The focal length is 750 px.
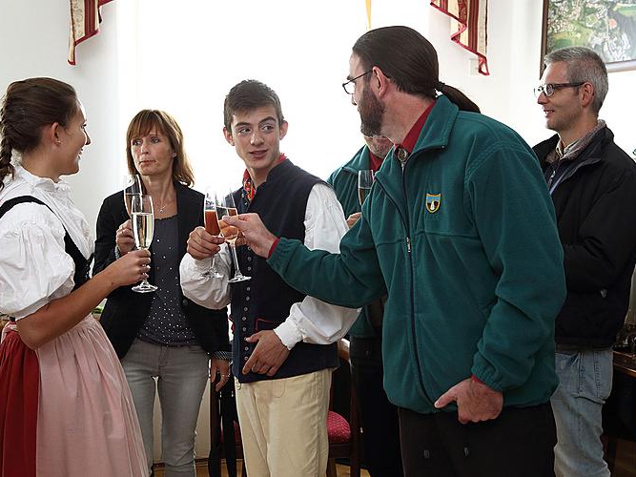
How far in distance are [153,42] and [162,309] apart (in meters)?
1.76

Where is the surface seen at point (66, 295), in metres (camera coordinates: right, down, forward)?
(-0.62, 0.14, 1.84)

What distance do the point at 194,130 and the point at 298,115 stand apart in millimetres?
596

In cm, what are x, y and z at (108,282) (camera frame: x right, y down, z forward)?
(-51, 11, 183)

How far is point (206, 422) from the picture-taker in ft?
12.7

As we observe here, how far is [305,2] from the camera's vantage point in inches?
162

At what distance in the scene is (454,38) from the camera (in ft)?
13.2

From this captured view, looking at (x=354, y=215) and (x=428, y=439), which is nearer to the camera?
(x=428, y=439)

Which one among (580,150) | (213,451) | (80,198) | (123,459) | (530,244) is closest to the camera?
(530,244)

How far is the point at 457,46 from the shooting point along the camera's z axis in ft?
13.5

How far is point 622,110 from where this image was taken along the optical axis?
11.1 ft

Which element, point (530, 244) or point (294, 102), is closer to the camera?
point (530, 244)

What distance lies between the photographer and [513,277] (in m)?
1.43

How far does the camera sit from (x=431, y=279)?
1538mm

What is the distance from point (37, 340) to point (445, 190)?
102cm

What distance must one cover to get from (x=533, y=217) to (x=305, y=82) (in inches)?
112

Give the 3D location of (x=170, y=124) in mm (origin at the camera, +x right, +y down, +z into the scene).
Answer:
(-547, -421, 2775)

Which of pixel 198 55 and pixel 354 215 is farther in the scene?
pixel 198 55

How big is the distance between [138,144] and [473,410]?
1.74m

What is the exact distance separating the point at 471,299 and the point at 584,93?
4.12 ft

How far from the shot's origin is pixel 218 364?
2.72 m

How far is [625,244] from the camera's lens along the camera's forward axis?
2.24 m

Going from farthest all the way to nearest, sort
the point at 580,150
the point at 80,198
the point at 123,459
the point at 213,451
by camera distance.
the point at 80,198 → the point at 213,451 → the point at 580,150 → the point at 123,459
